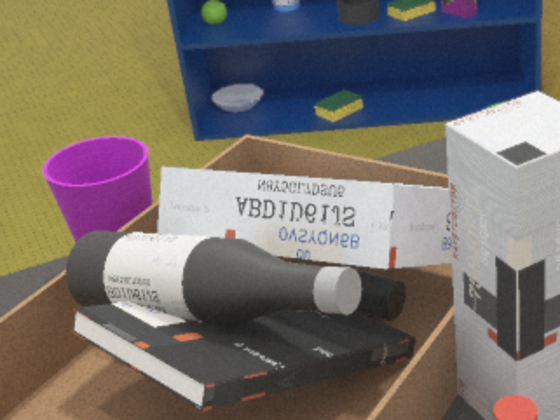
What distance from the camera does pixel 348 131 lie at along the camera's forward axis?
2.570m

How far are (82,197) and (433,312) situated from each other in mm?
304

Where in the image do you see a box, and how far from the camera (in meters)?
(311, 216), 0.705 meters

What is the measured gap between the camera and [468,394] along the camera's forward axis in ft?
2.277

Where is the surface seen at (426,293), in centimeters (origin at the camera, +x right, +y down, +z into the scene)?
(12.2, 7.0, 81.5)

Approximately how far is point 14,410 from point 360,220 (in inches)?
11.84

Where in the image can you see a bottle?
(203, 277)

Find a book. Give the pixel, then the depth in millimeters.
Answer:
(239, 349), 660 millimeters

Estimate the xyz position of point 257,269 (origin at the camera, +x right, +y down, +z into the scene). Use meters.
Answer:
(-0.014, 0.039, 0.658)

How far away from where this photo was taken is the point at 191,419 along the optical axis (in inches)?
28.58

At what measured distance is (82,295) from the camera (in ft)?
2.450

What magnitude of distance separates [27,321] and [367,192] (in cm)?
27.5

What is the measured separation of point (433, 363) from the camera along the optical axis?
658 millimetres

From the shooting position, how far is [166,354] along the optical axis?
0.632 meters

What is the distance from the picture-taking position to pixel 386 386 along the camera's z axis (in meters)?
0.725

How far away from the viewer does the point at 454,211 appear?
2.043 feet
